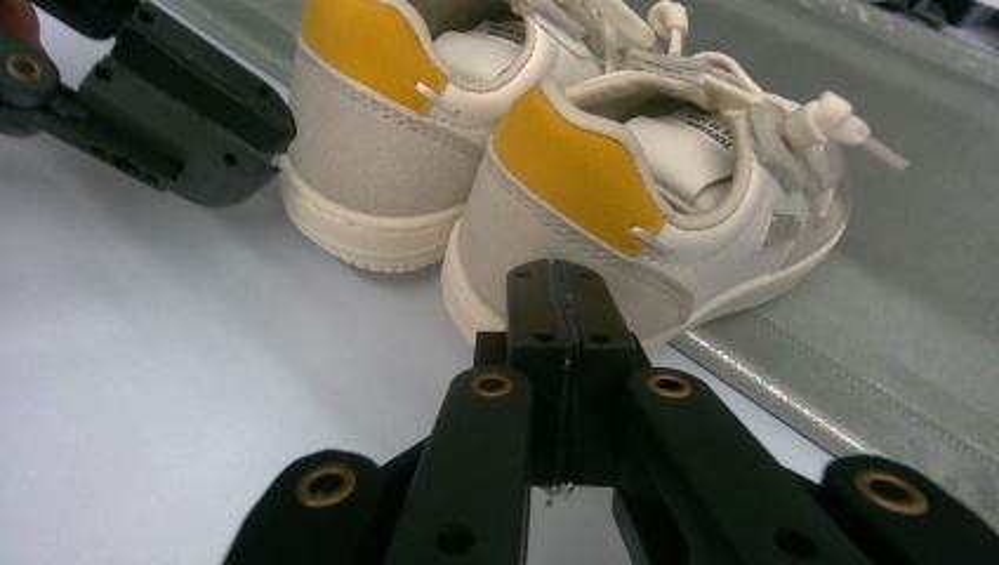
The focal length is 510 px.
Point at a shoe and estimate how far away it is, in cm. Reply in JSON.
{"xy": [712, 182], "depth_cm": 10.2}
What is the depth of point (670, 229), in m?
0.092
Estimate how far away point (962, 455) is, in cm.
15.2
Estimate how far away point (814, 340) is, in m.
0.170
